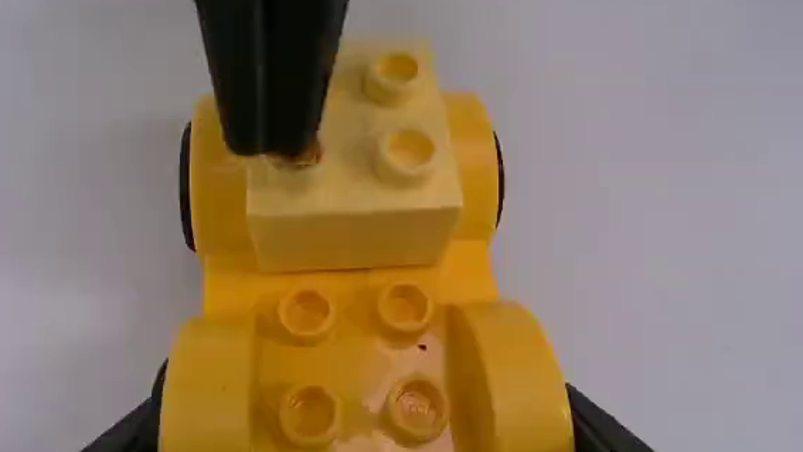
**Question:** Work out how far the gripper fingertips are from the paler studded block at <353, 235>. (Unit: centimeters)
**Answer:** approximately 3.4 cm

